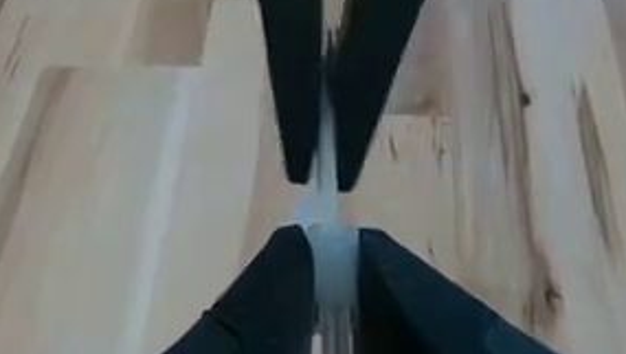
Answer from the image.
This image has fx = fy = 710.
| the surface at column 18, row 337 vs the surface at column 528, row 60 closest | the surface at column 18, row 337 |
| the surface at column 317, row 47 z distance from camera | 112 mm |
| the surface at column 422, row 117 depth from viewpoint | 362 mm |
| the surface at column 161, row 174 camera distance | 345 mm |
| measured depth of the surface at column 548, row 38 | 389 mm |
